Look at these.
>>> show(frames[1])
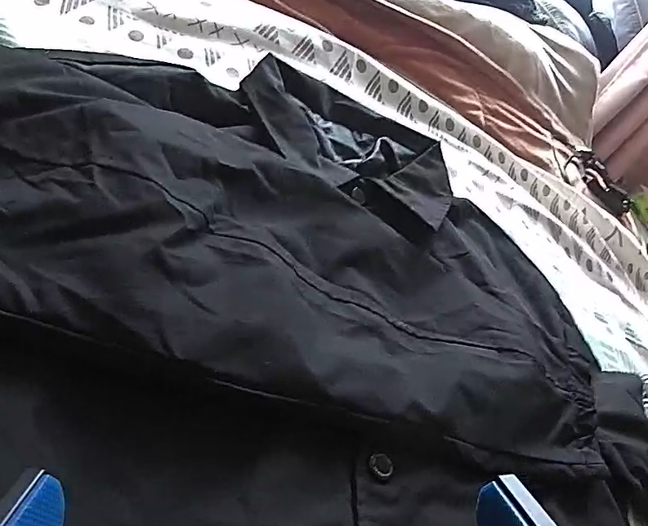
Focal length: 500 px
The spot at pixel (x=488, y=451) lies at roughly 230mm from the camera.
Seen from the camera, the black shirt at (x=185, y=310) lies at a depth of 180mm.
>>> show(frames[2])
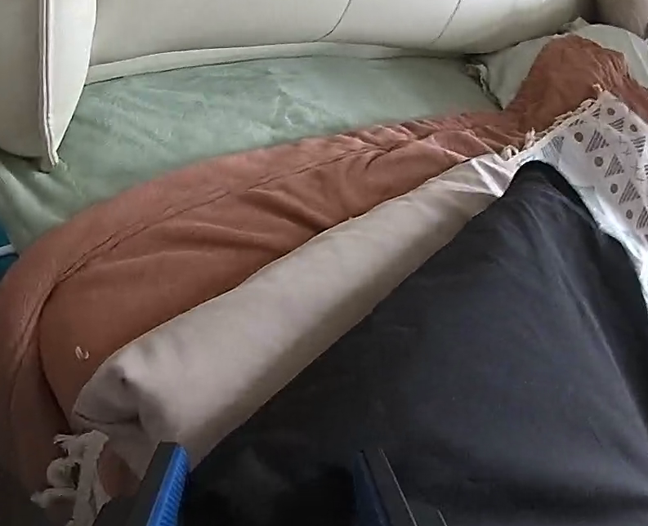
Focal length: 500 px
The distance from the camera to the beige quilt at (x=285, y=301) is 184mm.
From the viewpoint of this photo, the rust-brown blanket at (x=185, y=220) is 255mm away.
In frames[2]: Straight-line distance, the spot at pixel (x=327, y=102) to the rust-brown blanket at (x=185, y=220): 257mm.
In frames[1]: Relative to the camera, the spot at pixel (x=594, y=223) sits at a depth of 719mm.
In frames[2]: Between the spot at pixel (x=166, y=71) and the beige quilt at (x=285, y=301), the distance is 287mm.
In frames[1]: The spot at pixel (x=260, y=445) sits 179mm from the camera.
